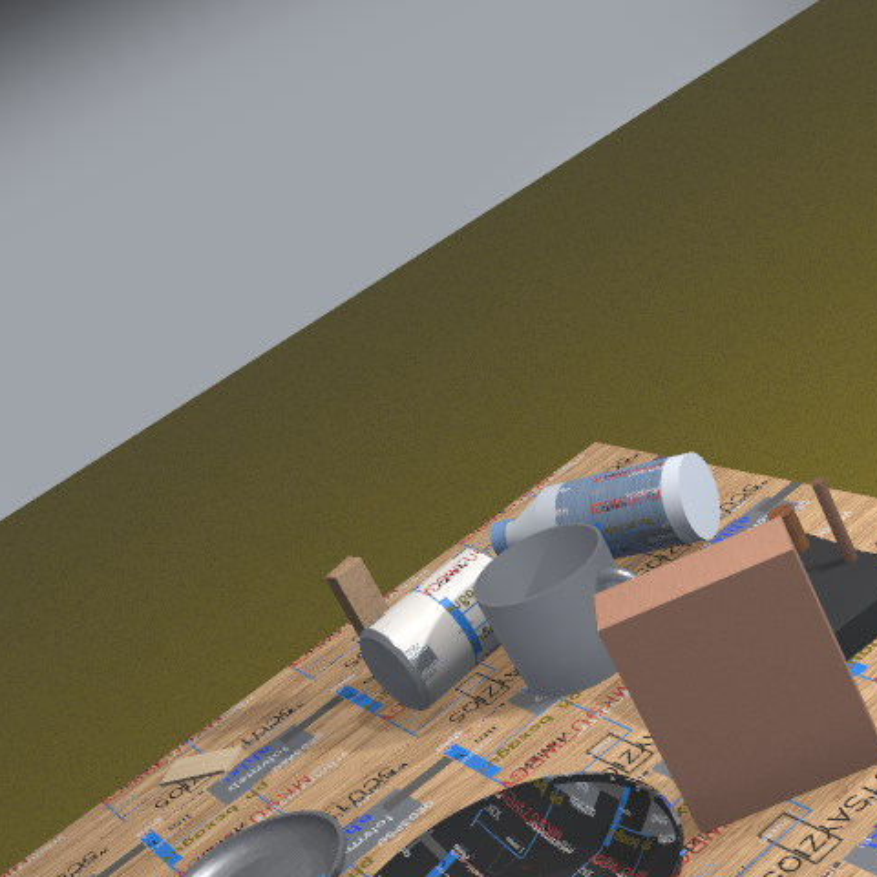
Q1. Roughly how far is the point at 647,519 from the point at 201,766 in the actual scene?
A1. Around 39.6 cm

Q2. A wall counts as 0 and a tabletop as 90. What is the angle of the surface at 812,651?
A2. Around 0 deg

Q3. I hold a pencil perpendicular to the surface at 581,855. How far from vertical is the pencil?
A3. Around 1 deg

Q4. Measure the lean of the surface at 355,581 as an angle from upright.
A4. Around 0 deg

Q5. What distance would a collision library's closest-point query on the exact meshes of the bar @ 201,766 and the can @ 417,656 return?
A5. Around 13.6 cm

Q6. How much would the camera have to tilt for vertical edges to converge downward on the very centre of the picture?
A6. Around 71 deg

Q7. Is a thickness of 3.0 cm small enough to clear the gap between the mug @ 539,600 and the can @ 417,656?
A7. No

